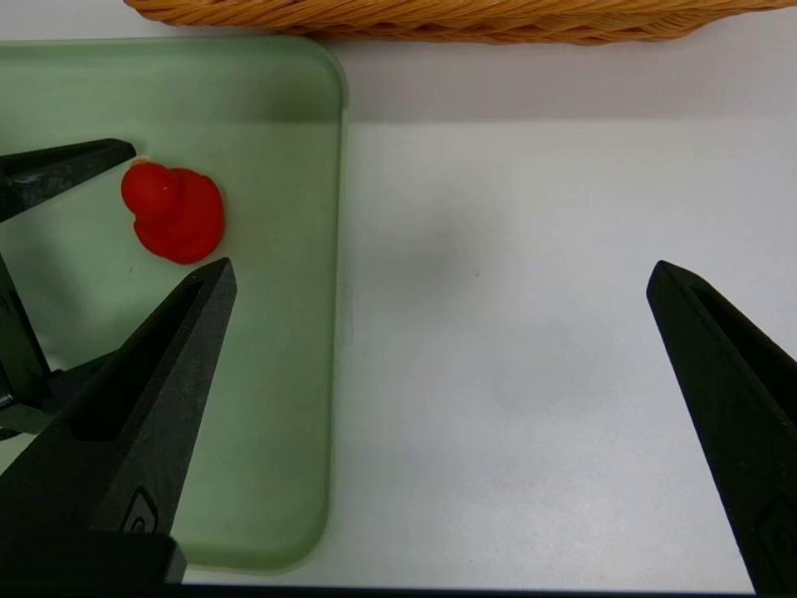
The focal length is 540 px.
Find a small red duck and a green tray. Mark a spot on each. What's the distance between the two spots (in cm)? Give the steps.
Small red duck: pixel (173, 198), depth ≈ 24.9 cm
Green tray: pixel (224, 105), depth ≈ 28.8 cm
Difference across the image ≈ 5.9 cm
Depth difference = 28.8 - 24.9 = 3.9 cm
Straight-line distance = sqrt(difference across the image^2 + depth difference^2) = sqrt(5.9^2 + 3.9^2) = 7.1 cm
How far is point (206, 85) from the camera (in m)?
0.29
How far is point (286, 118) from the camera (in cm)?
28.5
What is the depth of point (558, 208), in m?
0.27
